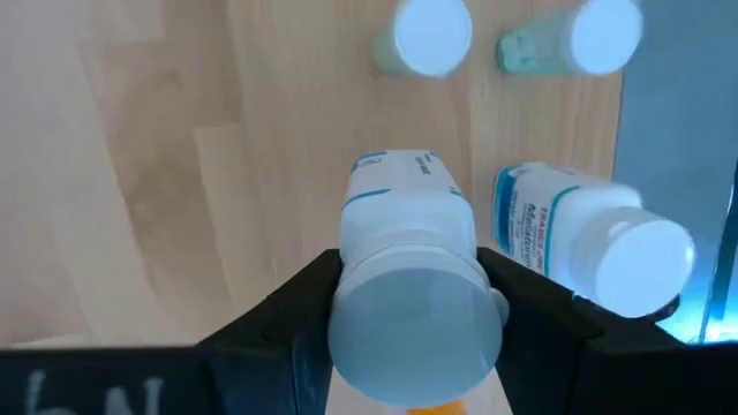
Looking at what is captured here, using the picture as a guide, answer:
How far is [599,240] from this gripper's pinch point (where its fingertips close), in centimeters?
7.8

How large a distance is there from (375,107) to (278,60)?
1.99 inches

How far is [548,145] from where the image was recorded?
205mm

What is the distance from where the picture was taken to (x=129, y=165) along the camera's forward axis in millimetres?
222

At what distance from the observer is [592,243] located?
0.136 meters

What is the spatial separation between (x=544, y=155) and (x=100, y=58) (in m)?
0.248

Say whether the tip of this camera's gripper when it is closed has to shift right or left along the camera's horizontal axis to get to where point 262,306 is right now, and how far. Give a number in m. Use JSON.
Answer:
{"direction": "left", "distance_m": 0.031}

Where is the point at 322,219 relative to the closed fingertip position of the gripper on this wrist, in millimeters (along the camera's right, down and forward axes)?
(-34, -12, 92)

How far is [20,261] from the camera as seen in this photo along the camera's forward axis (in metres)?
0.230

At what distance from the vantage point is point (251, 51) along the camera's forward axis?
173 millimetres

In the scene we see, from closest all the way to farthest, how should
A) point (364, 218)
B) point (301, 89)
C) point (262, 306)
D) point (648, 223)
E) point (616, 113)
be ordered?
1. point (262, 306)
2. point (364, 218)
3. point (648, 223)
4. point (301, 89)
5. point (616, 113)

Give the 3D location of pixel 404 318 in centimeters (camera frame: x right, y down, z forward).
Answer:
(0.8, 2.3, 7.9)

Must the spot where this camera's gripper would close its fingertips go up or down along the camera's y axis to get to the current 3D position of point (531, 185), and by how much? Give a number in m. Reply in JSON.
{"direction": "up", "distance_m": 0.029}

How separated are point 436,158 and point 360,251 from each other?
64mm

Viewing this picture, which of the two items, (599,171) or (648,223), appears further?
(599,171)

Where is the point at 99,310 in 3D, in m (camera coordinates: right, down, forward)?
(-0.175, 0.068, 0.246)

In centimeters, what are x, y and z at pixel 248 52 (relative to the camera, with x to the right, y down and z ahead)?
(-5.4, -7.1, 17.3)

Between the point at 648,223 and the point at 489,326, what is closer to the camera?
the point at 489,326

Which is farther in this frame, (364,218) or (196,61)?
(196,61)

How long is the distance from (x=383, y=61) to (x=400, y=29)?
1.78 inches

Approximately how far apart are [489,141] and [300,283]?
150mm

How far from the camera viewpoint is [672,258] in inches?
5.34

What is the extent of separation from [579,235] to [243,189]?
184 millimetres

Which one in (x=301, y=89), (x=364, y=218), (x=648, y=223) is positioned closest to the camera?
(x=364, y=218)

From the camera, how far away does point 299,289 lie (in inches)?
3.13

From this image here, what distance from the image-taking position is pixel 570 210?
0.491 ft

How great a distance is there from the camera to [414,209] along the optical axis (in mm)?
98
